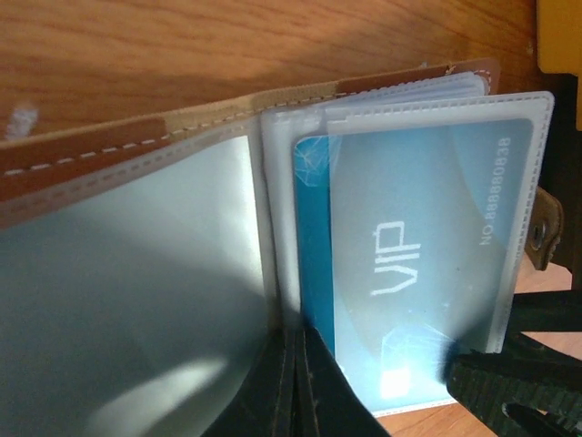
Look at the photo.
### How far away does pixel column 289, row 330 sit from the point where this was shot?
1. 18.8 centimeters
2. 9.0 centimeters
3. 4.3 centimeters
2. 9.0 centimeters

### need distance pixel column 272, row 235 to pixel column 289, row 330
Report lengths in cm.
2.5 centimeters

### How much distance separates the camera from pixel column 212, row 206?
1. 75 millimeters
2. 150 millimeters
1. 75 millimeters

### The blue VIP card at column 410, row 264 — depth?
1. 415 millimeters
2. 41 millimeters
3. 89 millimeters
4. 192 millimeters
3. 89 millimeters

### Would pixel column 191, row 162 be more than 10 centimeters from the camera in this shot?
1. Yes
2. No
2. No

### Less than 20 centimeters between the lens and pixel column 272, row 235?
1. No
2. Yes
2. Yes

